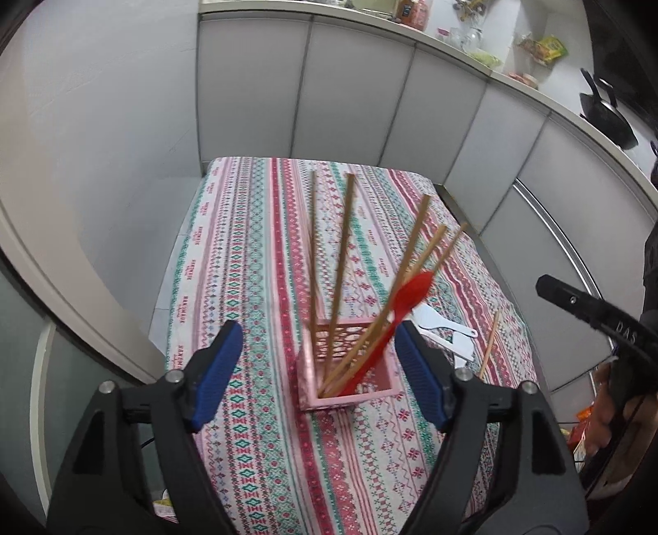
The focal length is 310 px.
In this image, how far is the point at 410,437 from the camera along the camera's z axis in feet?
0.79

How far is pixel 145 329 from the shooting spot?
0.54 metres

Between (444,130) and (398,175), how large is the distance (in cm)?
57.5

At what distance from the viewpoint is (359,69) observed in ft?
2.40

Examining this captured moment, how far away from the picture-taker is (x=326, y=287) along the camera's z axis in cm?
36.9

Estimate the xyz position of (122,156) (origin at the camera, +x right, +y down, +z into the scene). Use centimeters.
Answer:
(-39.9, -21.3, 38.0)

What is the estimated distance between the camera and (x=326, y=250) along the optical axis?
16.53 inches

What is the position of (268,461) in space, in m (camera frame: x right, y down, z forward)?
(-0.050, 0.213, 0.203)

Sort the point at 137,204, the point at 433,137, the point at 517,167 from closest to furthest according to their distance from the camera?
the point at 137,204, the point at 517,167, the point at 433,137

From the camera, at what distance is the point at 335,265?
0.40m

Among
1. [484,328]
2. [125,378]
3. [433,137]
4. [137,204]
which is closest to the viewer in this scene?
[125,378]

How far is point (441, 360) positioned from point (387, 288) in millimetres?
322

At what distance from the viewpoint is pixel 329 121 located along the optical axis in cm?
89.6

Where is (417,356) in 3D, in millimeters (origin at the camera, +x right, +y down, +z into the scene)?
(34, 32, 77)

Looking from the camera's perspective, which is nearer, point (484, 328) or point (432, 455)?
point (432, 455)

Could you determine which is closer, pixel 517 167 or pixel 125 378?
pixel 125 378

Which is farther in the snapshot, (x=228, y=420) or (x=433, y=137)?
(x=433, y=137)

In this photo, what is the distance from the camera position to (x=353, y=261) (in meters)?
0.41

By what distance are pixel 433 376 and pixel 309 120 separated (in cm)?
100.3

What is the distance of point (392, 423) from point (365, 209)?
40.1cm

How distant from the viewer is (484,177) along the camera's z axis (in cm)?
87.6

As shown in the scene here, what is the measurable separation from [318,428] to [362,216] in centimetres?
38.7

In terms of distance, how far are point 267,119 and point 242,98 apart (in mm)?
131
